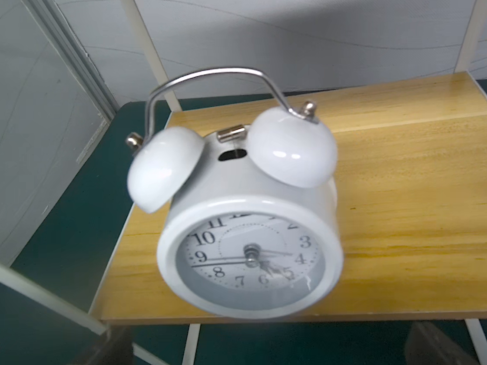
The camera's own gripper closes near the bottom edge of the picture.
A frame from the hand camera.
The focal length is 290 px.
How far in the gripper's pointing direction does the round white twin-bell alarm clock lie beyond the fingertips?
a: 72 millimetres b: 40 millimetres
b

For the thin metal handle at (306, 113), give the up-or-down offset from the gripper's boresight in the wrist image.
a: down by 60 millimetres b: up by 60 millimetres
b

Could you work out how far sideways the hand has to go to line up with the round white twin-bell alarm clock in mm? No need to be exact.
left by 10 millimetres

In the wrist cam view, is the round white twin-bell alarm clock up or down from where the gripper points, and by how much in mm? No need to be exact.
up by 7 millimetres

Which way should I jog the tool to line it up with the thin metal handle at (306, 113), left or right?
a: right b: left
a

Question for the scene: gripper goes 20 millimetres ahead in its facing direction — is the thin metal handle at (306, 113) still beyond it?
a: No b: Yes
b

